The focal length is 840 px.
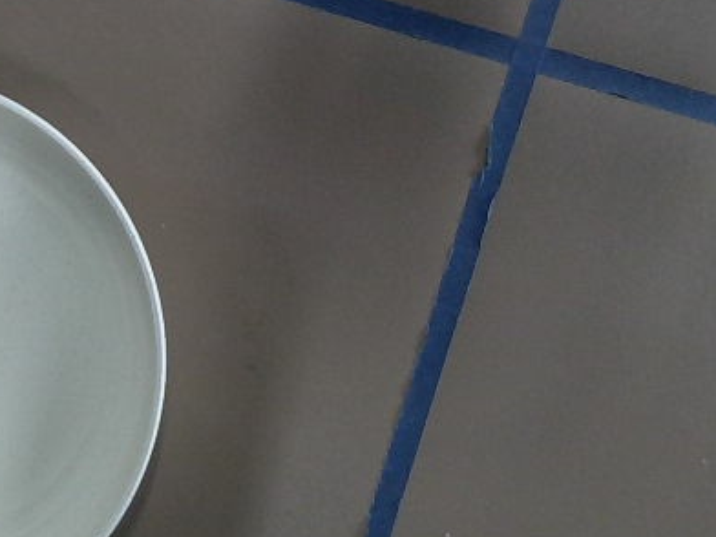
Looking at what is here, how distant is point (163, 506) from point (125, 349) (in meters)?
0.065

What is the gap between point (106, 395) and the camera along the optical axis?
1.021ft

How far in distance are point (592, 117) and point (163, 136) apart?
15.7 cm

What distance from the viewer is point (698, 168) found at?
30.9cm

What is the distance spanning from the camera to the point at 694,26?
11.97 inches

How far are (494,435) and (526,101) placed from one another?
4.83 inches

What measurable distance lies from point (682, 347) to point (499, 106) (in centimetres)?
10.9

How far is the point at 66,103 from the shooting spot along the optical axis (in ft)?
1.018

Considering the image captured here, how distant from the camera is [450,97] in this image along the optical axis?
12.08 inches

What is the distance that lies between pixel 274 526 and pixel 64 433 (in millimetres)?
86

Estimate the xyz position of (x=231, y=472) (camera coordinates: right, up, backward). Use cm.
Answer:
(-4.8, -7.7, -32.3)

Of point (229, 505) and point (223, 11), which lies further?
point (229, 505)

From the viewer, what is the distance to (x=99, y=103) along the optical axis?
309mm

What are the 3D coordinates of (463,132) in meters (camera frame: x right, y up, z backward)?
(0.038, 0.050, -0.308)

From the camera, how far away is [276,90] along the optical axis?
1.007 feet

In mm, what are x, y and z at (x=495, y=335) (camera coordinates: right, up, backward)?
(50, -24, -316)

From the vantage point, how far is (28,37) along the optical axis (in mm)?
307

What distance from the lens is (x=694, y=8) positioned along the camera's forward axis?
30.3cm

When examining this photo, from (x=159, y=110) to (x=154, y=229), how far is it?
4.5cm

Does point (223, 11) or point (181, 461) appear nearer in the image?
point (223, 11)
